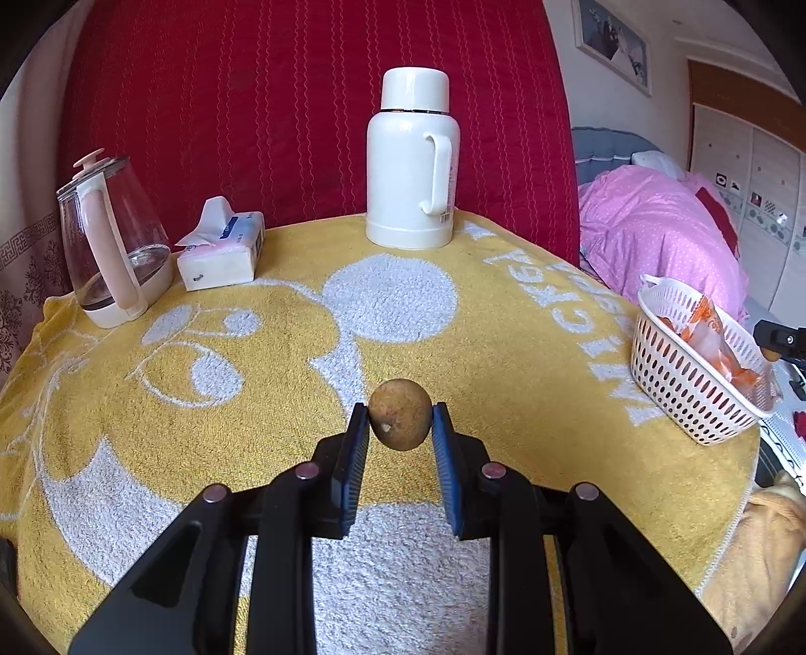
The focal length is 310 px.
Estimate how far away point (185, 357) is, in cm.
21.0
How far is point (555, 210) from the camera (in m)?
0.945
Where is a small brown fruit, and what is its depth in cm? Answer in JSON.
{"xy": [401, 412], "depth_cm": 10.9}
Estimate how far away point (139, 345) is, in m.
0.220
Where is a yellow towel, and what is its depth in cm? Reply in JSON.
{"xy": [225, 385], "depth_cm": 20.1}
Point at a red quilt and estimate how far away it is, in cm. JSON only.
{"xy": [250, 101], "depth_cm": 53.5}
